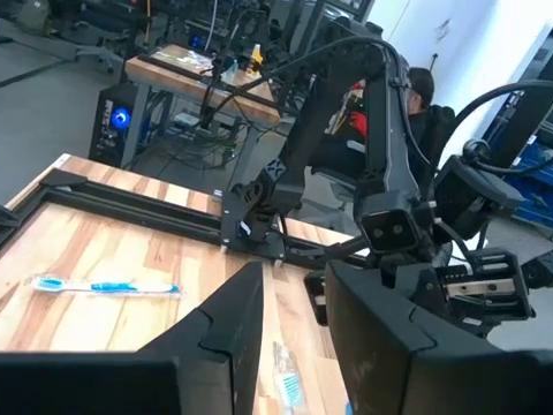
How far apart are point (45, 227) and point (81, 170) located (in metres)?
0.206

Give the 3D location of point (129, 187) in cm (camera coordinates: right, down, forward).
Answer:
(-29.6, -4.1, 74.2)

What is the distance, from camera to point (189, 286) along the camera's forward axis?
56.3 centimetres

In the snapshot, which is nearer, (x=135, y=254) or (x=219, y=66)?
(x=135, y=254)

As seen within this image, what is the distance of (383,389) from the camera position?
0.069 m

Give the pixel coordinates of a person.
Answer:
(425, 92)

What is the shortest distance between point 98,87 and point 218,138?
67.93 inches

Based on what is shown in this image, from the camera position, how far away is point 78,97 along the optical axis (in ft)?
11.059

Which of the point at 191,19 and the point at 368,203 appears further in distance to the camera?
the point at 191,19

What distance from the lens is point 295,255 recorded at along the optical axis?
718mm

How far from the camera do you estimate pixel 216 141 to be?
2954 mm

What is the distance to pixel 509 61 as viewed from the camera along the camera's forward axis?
13.831 feet

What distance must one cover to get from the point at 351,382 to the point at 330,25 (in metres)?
0.522

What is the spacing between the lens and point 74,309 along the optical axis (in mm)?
449

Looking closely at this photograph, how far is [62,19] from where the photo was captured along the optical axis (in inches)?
165.52

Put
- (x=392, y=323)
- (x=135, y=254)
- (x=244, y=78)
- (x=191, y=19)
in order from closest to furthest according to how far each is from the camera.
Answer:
(x=392, y=323), (x=135, y=254), (x=244, y=78), (x=191, y=19)

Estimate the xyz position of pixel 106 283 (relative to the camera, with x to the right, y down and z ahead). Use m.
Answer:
(-0.235, 0.104, 0.505)

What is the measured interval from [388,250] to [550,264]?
62.0 centimetres
